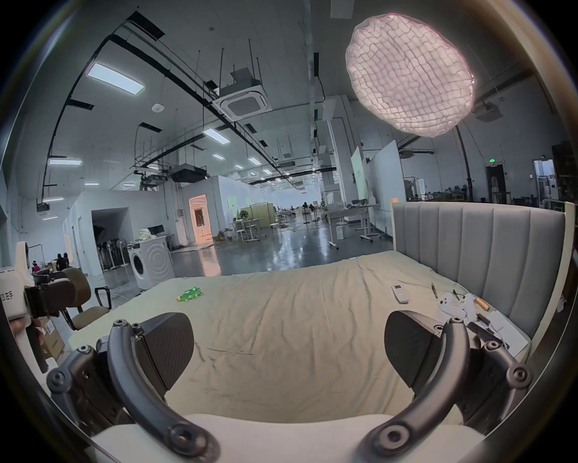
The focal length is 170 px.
depth to the point at (354,253): 2.76 m.
camera range to the point at (358,192): 4.38 m.
closer: the point at (314,247) or the point at (285,362): The point at (285,362).
proximity winner the point at (350,189) vs the point at (356,166): The point at (356,166).
measured depth of the point at (205,265): 3.71 m.
